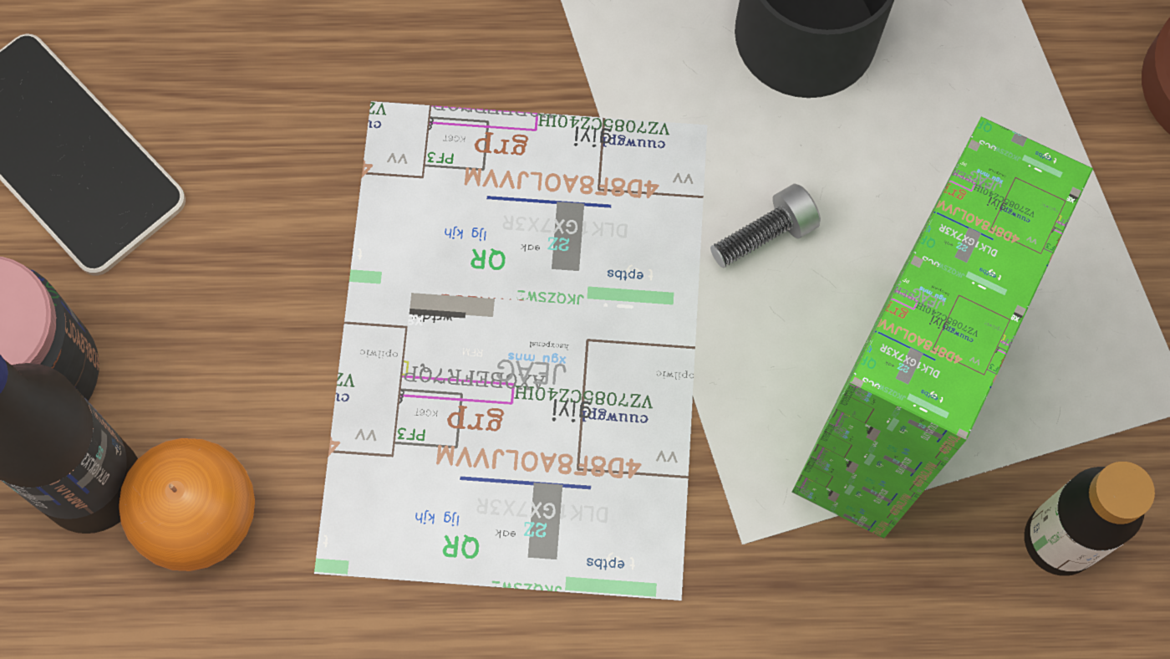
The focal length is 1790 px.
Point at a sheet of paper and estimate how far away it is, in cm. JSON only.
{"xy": [518, 353], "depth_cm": 106.3}
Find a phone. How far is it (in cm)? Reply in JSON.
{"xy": [76, 161], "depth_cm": 109.1}
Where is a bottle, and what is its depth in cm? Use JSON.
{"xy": [1089, 518], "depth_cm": 93.4}
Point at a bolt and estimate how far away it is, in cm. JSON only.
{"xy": [783, 218], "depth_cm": 107.0}
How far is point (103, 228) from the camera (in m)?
1.077
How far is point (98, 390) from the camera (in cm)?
105.4
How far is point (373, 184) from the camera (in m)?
1.096
